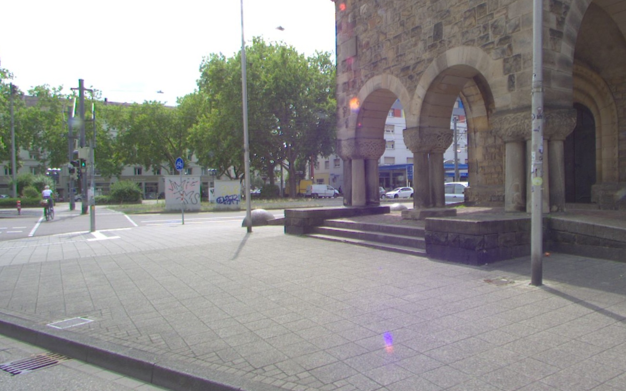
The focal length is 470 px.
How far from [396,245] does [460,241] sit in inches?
80.0

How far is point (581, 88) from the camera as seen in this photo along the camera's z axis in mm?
12782

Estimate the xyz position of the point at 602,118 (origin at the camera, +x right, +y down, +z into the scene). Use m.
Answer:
(7.98, -2.05, 12.15)

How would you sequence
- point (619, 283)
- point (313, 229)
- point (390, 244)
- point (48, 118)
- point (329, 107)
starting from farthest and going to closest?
point (48, 118)
point (329, 107)
point (313, 229)
point (390, 244)
point (619, 283)

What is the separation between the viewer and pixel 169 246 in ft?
38.1

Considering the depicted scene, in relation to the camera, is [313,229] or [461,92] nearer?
[461,92]

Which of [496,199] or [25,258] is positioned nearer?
[25,258]

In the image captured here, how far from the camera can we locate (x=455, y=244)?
7.32m

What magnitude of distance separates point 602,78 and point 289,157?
53309mm

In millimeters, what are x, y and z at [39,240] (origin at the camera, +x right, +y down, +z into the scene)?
(-8626, 1386, 16061)

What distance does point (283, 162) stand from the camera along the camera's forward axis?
66464mm

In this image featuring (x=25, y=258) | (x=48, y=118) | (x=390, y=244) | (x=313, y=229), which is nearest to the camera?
(x=390, y=244)

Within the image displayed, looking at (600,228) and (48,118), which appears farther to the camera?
(48,118)

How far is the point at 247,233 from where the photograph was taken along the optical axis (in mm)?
13842

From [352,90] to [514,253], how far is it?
7.36 metres

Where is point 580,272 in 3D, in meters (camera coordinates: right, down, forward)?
(3.78, 1.05, 6.28)

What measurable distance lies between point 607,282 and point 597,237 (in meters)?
1.56

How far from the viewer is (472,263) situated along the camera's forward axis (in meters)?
6.99

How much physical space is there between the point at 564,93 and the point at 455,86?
114 inches

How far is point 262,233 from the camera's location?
1375 centimetres

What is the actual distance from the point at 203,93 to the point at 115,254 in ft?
229

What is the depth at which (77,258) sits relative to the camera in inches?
409

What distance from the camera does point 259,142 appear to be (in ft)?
208
